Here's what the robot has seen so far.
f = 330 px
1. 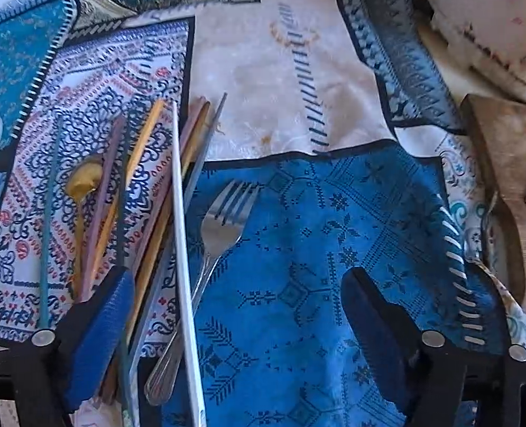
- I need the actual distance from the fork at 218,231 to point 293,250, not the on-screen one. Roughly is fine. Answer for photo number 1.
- 5 centimeters
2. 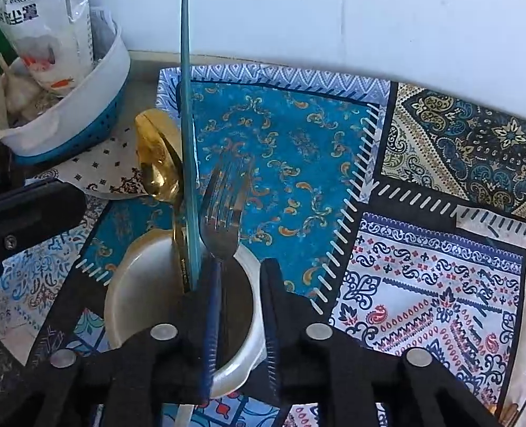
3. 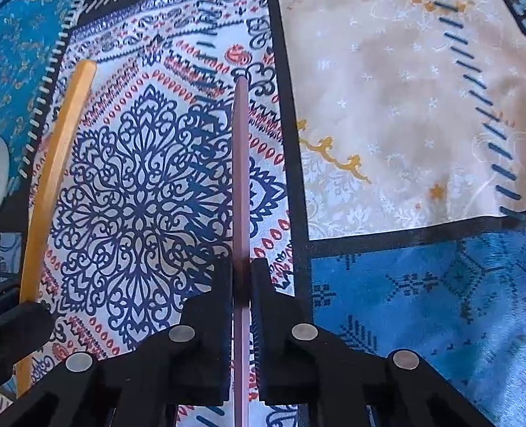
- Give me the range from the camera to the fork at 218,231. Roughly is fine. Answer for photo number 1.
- 20 centimeters
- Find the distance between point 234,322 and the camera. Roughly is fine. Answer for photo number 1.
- 19 centimeters
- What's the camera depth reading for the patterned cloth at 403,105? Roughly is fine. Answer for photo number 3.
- 14 centimeters
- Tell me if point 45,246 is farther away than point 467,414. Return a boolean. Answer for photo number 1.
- true
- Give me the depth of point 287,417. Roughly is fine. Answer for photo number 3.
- 12 centimeters
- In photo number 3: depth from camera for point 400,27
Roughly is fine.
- 15 centimeters
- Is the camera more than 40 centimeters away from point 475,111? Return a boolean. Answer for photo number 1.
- false
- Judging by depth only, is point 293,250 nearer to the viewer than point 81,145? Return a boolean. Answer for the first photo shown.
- true
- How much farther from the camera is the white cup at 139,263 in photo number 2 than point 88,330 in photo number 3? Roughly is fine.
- 3 centimeters
